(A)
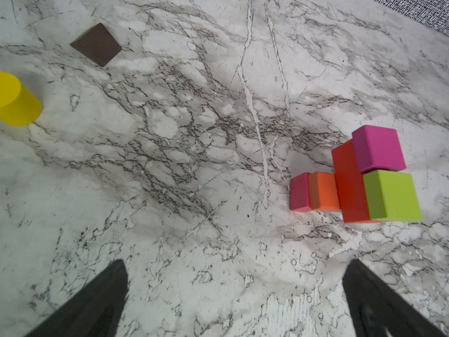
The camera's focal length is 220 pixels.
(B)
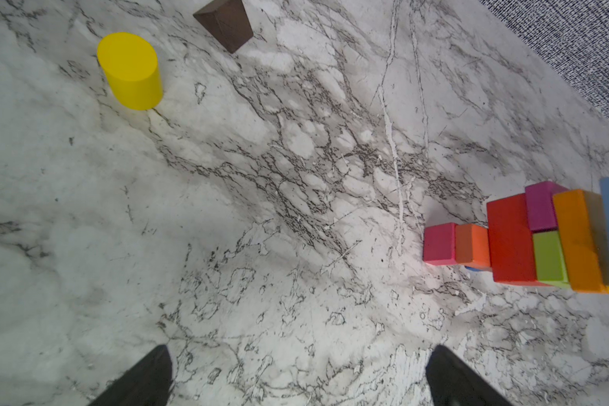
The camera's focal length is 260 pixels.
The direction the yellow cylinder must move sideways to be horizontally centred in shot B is right.
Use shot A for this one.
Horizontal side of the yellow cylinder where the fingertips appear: right
